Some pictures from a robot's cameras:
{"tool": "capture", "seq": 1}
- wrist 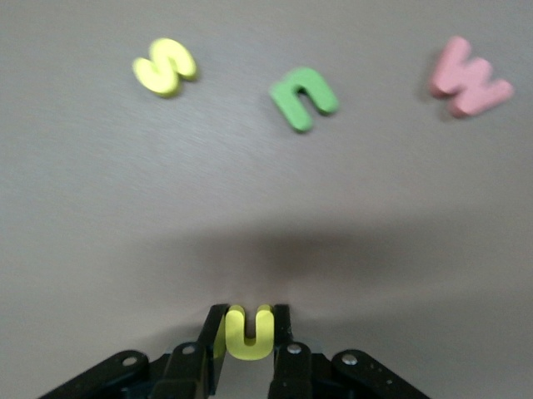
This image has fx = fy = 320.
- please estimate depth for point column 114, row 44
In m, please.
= 0.150
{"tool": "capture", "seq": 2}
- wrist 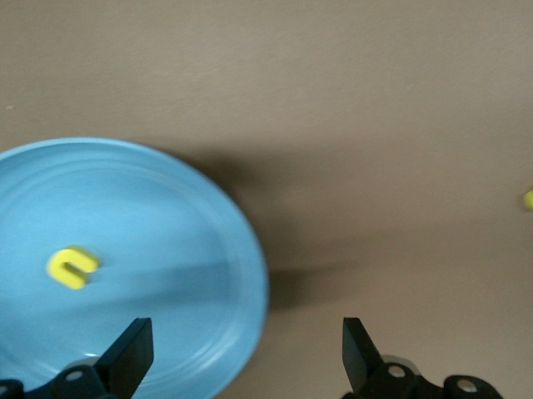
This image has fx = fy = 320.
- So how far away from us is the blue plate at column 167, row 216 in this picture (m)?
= 0.204
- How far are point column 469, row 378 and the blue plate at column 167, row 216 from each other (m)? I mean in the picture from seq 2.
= 0.171
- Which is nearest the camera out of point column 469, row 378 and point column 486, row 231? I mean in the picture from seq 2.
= point column 469, row 378
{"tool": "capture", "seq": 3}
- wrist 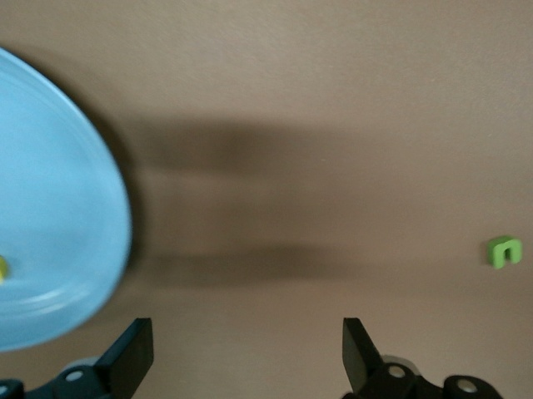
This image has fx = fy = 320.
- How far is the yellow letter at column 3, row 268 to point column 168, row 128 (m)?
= 0.145
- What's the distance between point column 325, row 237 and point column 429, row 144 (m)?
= 0.098
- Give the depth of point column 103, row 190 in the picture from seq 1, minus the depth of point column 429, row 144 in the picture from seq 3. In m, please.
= -0.071
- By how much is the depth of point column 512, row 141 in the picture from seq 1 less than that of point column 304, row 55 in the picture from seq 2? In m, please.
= 0.046
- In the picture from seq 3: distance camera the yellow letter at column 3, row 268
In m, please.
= 0.212
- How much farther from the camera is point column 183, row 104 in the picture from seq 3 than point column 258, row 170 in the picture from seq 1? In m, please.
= 0.044
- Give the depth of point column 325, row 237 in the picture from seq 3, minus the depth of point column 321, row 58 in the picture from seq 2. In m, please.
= 0.038
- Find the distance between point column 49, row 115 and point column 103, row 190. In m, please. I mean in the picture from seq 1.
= 0.043
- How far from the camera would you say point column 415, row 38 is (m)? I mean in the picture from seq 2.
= 0.206
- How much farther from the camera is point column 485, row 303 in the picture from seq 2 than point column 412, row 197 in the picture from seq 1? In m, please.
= 0.114
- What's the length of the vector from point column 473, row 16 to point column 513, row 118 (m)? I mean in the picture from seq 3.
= 0.077
